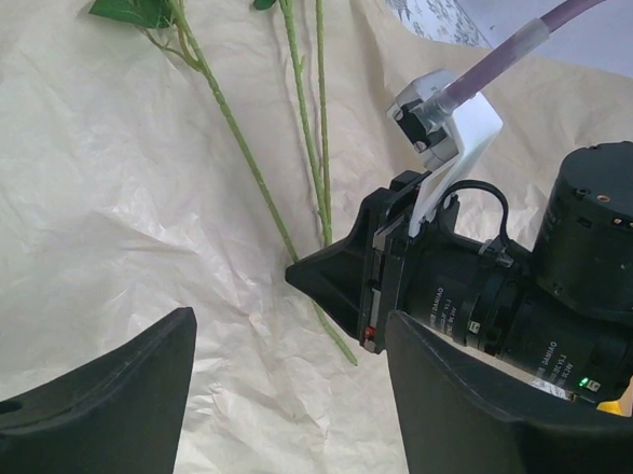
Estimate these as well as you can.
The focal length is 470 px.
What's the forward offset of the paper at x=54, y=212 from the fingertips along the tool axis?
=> approx. 94 mm
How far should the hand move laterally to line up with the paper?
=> 127 mm left
